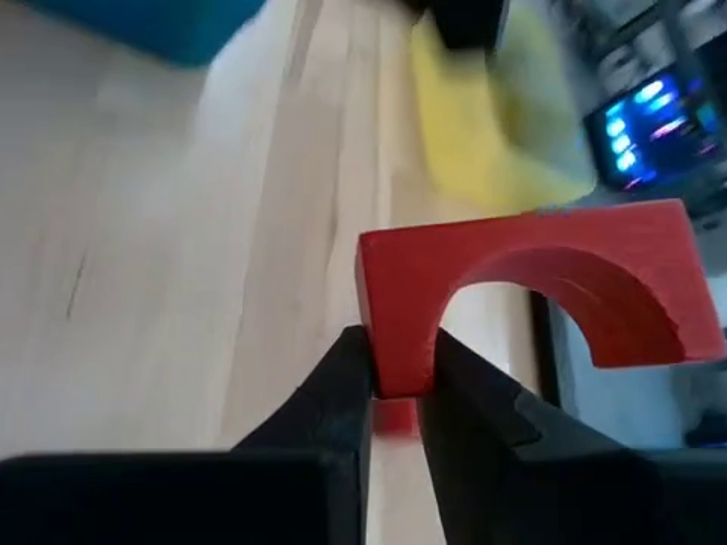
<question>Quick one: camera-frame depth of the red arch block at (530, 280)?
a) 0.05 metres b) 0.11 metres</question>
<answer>b)</answer>
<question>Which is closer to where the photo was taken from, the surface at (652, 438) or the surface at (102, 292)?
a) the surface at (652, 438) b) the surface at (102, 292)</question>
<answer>b)</answer>
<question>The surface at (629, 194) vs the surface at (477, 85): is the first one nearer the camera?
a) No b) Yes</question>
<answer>a)</answer>
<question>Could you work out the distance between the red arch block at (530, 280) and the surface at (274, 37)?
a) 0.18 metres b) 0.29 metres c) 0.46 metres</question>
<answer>b)</answer>
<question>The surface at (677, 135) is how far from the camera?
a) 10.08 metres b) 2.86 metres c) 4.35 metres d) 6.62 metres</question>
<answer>b)</answer>
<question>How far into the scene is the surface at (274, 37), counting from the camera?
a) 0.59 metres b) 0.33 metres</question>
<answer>b)</answer>
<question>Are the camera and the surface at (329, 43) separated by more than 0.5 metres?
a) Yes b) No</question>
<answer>b)</answer>
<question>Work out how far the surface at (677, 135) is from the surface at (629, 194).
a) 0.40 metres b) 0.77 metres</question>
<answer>a)</answer>
